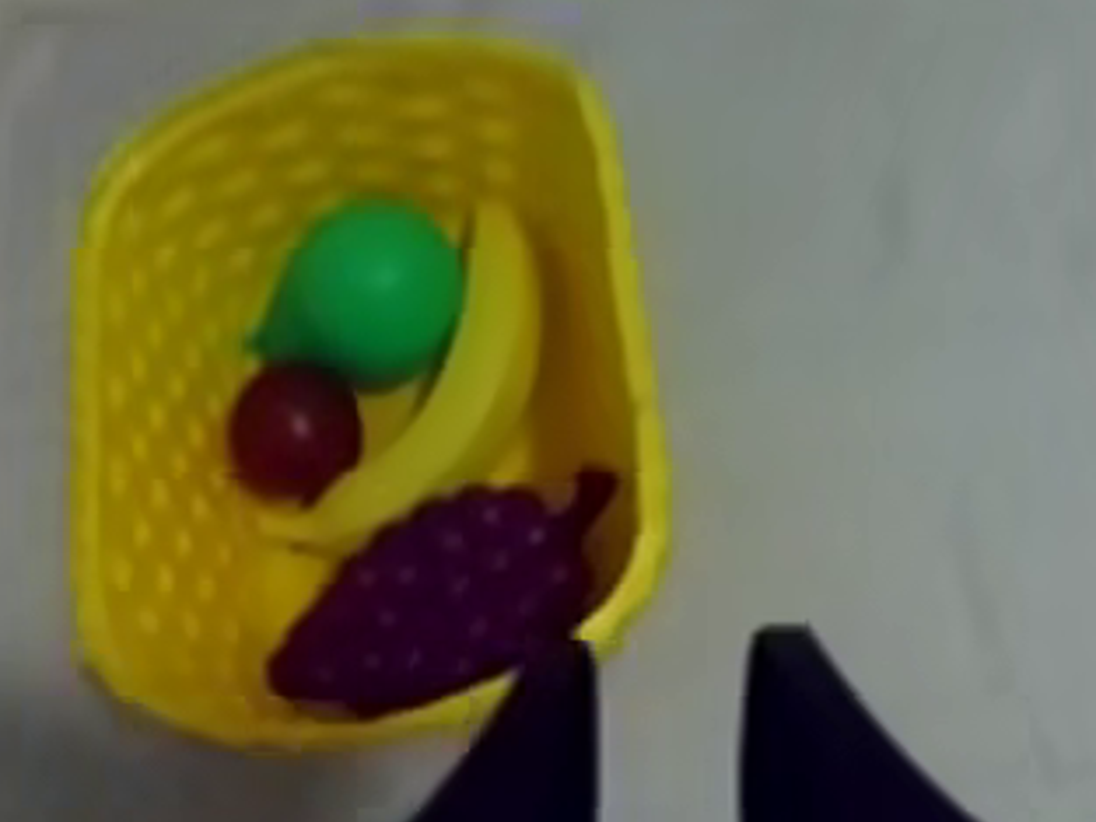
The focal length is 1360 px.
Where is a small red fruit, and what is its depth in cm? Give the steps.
Position in the image: (295, 431)
Opposite edges: (295, 365), (295, 501)
Size in pixels = 501 − 365 = 136 px
Actual size ≈ 5.0 cm
Depth = focal length × actual size ÷ size in pixels = 1360 × 5.0 ÷ 136 = 50.0 cm
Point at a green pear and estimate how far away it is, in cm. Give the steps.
Position in the image: (365, 288)
Opposite edges: (340, 372), (398, 200)
Size in pixels = √((398 − 340)² + (372 − 200)²) = 182 px
Actual size ≈ 6.7 cm
Depth = focal length × actual size ÷ size in pixels = 1360 × 6.7 ÷ 182 = 50.1 cm
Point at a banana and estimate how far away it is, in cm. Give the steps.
Position in the image: (477, 365)
Opposite edges: (341, 551), (530, 269)
Size in pixels = √((530 − 341)² + (551 − 269)²) = 339 px
Actual size ≈ 12.3 cm
Depth = focal length × actual size ÷ size in pixels = 1360 × 12.3 ÷ 339 = 49.3 cm
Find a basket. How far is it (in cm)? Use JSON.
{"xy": [162, 243], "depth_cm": 46.3}
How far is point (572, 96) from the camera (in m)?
0.468
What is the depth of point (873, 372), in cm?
50.3
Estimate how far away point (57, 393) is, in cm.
55.1
